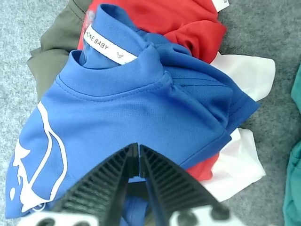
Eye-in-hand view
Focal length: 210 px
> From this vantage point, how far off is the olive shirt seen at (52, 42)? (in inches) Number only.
8.4
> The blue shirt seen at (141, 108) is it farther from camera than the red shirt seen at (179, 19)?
No
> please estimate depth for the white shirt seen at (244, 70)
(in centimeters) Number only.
20.0
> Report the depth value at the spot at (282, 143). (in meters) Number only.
0.234
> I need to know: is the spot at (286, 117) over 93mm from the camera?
Yes
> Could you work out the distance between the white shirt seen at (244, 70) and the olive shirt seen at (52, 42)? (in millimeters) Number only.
190
